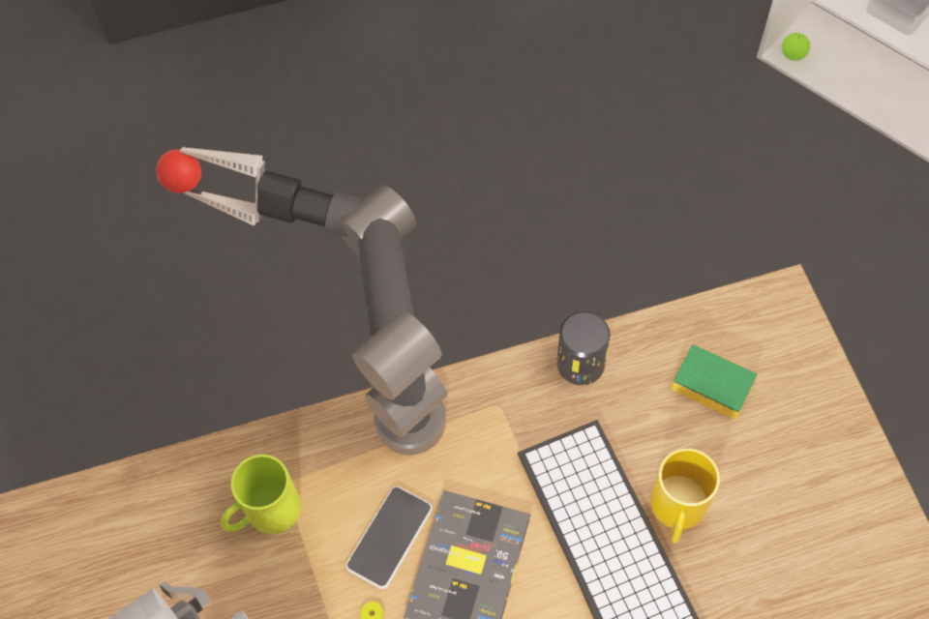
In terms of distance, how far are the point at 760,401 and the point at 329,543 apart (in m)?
0.671

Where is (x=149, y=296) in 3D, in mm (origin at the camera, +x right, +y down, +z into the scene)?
(-713, -30, 2742)

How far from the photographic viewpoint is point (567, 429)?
5.926 feet

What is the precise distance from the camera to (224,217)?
2.833 metres

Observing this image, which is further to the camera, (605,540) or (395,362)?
(605,540)

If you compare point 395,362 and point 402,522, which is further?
point 402,522

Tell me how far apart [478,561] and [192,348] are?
118.8 centimetres

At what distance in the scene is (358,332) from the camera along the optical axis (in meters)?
2.686

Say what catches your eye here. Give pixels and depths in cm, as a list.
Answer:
- phone [389,537]: 173.0 cm
- mug [262,490]: 177.1 cm

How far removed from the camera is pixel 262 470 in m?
1.726

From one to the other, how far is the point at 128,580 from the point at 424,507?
432 mm

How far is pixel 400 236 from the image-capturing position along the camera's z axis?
1802 mm

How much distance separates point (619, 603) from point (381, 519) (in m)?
0.356

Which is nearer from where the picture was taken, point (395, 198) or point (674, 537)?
point (674, 537)

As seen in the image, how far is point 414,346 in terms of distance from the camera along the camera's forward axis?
157.8 cm

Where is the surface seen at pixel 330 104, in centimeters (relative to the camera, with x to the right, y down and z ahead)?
(-32.9, -50.2, 297.2)

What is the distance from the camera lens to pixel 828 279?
271.2 centimetres

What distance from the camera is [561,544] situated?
1.713 m
